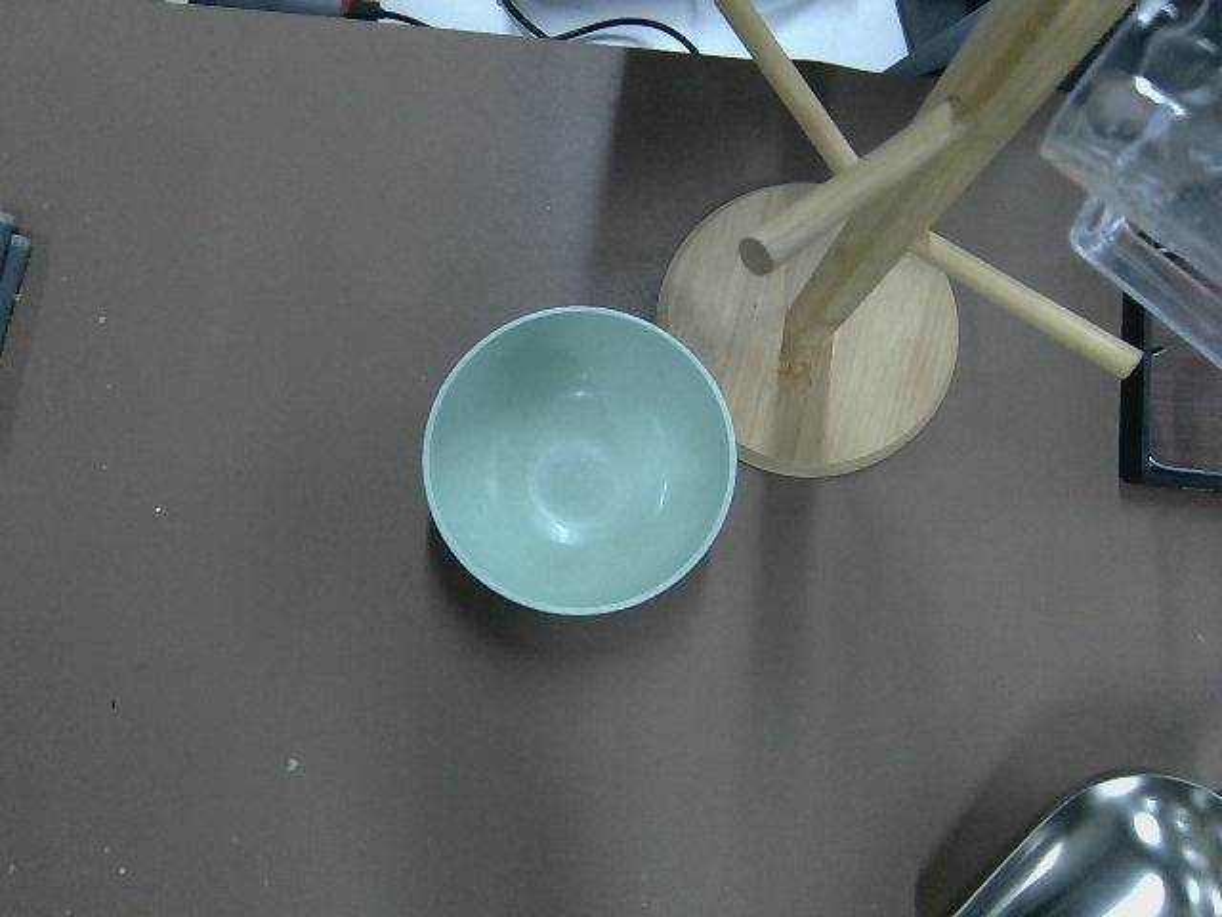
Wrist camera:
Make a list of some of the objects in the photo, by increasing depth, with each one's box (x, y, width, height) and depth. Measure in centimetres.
wooden mug rack: [657, 0, 485, 478]; 38.6 cm
light green bowl: [424, 306, 313, 309]; 42.3 cm

